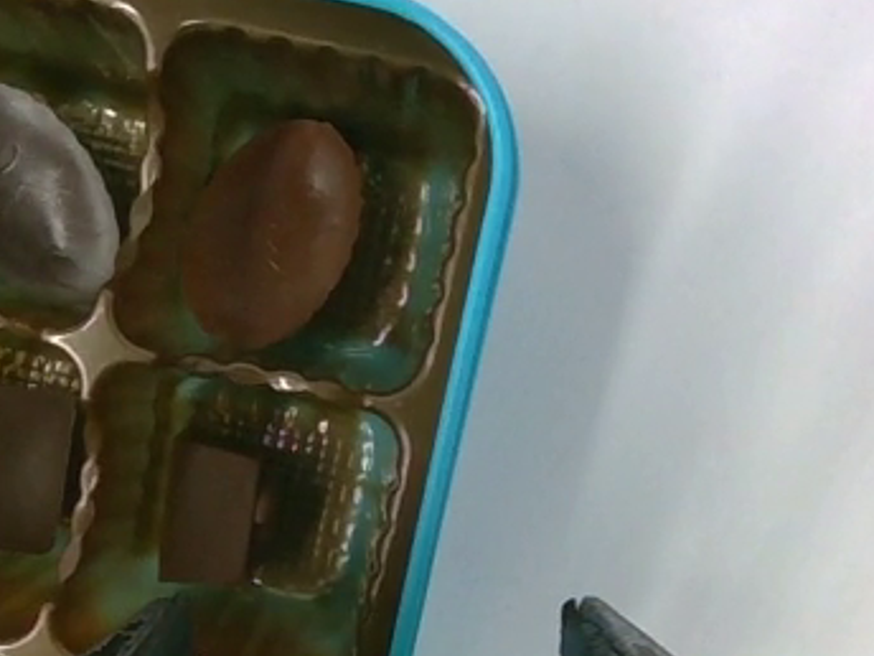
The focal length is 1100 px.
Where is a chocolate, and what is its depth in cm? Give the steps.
Pixel: (275, 225)
Edge pixels: (219, 340), (327, 124)
Size in the image = √((327 - 219)² + (340 - 124)²) = 241 px
Physical size ≈ 3.5 cm
Distance = focal length · physical size / size in the image = 1100 · 3.5 / 241 = 16.0 cm
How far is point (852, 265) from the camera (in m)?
0.189
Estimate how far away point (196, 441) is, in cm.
16.6
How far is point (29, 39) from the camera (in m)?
0.146
